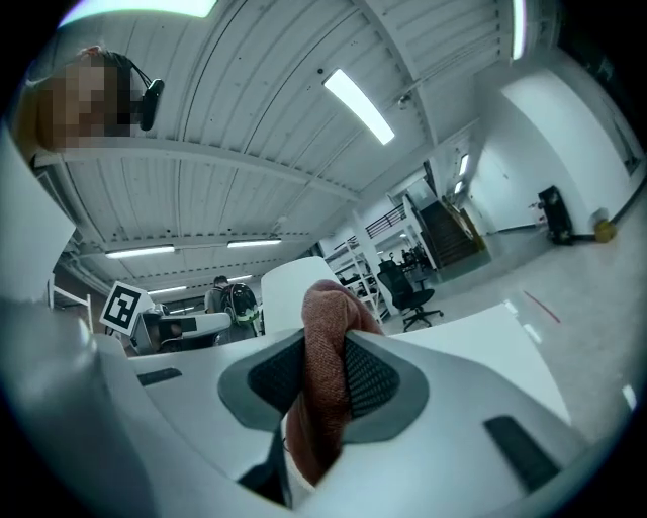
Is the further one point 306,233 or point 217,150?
point 306,233

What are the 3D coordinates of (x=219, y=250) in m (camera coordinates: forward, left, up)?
(3.473, 2.694, 0.123)

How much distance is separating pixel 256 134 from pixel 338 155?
1.312 m

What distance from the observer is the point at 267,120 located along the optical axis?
52.18 inches

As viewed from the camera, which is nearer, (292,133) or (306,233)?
(292,133)

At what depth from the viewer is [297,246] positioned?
5.221 metres

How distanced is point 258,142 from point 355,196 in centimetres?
237.2

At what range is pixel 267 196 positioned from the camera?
8.331 ft

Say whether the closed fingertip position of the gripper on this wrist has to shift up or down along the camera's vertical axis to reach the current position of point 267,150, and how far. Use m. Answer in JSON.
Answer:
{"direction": "up", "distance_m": 1.432}

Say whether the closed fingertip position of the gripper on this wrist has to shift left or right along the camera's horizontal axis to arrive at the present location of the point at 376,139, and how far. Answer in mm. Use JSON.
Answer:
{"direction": "right", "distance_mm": 861}

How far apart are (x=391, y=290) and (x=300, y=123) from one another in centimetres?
271.3

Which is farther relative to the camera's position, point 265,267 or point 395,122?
point 265,267

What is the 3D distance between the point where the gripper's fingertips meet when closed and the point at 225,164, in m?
2.083

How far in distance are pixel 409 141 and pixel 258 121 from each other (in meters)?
2.630

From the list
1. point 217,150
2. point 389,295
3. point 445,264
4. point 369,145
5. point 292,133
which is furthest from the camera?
point 445,264

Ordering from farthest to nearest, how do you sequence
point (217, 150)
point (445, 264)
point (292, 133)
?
1. point (445, 264)
2. point (292, 133)
3. point (217, 150)

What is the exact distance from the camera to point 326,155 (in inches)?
84.17

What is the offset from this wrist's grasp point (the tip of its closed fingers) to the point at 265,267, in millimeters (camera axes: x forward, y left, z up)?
(4986, 2053, -379)

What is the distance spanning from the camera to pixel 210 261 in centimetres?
375.8

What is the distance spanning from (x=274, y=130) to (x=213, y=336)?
211.0cm

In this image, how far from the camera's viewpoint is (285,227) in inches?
150.25

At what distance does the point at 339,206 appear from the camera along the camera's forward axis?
3.869 m

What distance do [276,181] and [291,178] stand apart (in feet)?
1.184

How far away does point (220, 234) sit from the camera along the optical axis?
293.9 centimetres

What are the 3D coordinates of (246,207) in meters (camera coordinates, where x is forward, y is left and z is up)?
(2.566, 1.446, 0.874)

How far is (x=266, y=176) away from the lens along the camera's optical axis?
83.45 inches

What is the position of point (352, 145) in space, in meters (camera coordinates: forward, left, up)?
(2.088, -0.441, 1.745)
